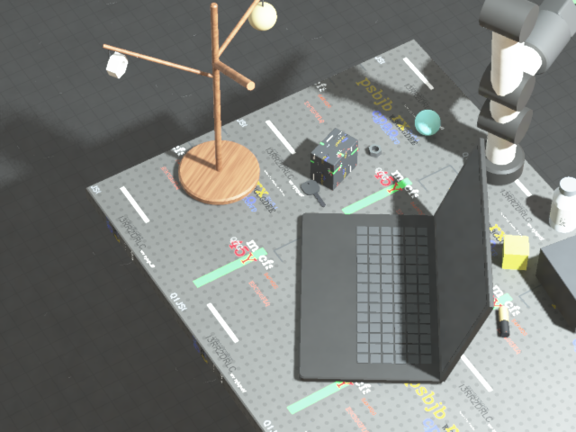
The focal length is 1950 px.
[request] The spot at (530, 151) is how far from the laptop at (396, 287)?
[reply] 4.6 feet.
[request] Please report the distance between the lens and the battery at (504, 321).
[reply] 9.8 feet.
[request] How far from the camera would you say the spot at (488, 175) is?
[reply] 10.3 feet.
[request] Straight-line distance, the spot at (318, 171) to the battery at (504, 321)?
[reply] 1.3 feet.
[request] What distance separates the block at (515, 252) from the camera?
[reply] 9.9 feet.
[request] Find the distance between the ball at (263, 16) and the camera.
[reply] 10.0 feet.
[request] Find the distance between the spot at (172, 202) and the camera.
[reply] 10.3 feet.
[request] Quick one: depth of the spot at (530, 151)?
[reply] 14.2 feet.
